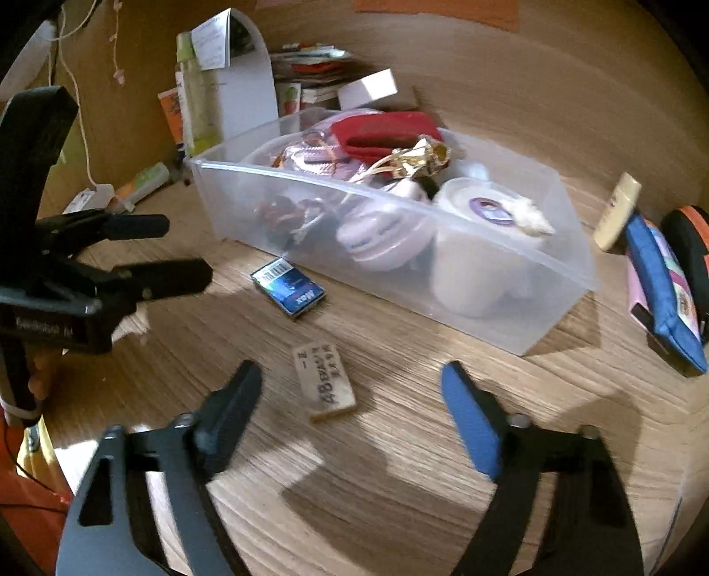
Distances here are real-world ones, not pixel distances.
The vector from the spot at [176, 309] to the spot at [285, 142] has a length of 15.3 cm.
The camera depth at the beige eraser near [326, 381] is 12.8 cm.
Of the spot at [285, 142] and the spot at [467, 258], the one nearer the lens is the spot at [467, 258].
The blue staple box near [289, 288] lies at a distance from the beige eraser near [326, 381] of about 6.9 cm.
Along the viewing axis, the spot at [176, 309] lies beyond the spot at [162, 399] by 4.4 cm.
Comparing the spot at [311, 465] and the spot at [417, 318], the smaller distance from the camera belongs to the spot at [311, 465].
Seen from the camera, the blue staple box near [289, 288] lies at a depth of 17.2 cm.
